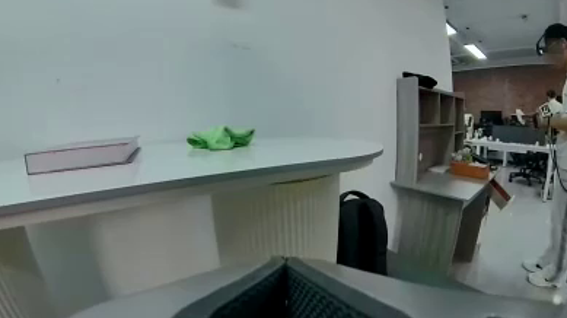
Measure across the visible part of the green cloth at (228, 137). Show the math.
Physical size ~ 13.3 cm
Opposite edges: (188, 137), (252, 137)
Size in pixels = 252 - 188 = 64 px
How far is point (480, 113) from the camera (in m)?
4.236
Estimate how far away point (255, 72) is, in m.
0.730
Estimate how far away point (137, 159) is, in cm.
31.5
